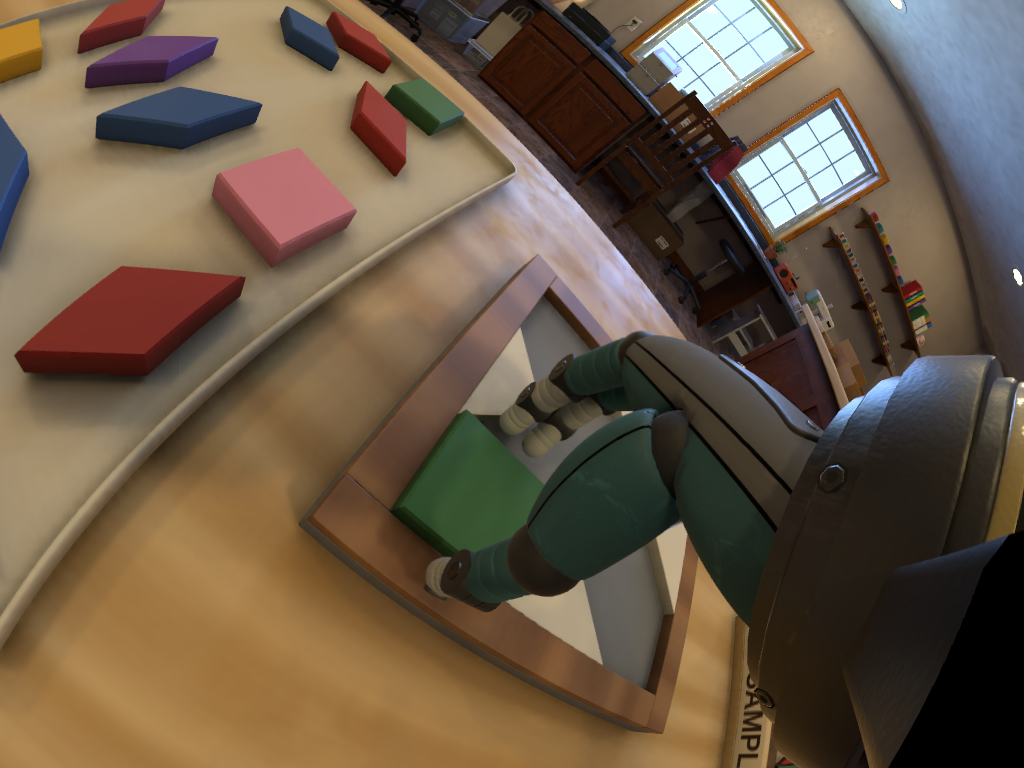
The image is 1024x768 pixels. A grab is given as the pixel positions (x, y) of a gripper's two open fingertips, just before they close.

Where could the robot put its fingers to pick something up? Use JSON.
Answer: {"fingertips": [[132, 98], [200, 172]]}

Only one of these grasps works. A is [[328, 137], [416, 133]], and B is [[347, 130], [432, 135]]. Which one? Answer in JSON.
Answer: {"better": "A", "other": "blocked"}

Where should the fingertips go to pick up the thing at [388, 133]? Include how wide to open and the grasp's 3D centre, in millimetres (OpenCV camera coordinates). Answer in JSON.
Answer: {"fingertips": [[335, 121], [410, 144]], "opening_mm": 59, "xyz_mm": [-93, -169, 240]}

